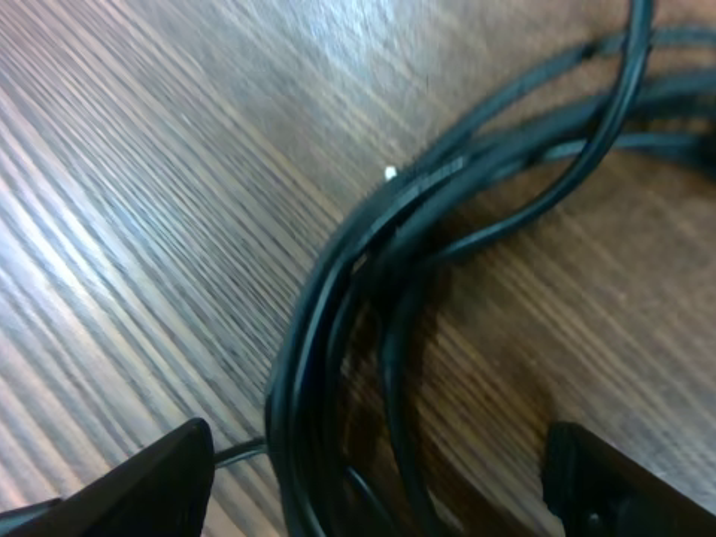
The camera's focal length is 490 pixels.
Q1. What's the distance to the spot at [231, 363] from the camera position in inches? Roughly is fine. Write numbers in words.
A1. Five inches

Q2. What's the distance to the spot at [14, 44] from the camera position in inches? Roughly is fine. Write numbers in words.
A2. Six inches

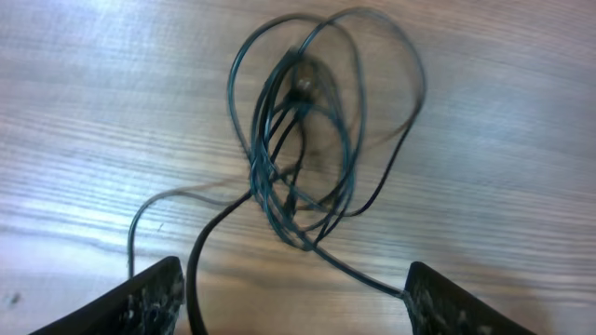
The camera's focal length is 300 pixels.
Q3. What's the distance to the spot at [319, 118] from the camera position in inches? Roughly is fine. Write numbers in words.
A3. Ten inches

Q4. What's the distance to the spot at [140, 121] from the camera position in inches? Roughly is fine. Write numbers in words.
A4. Ten inches

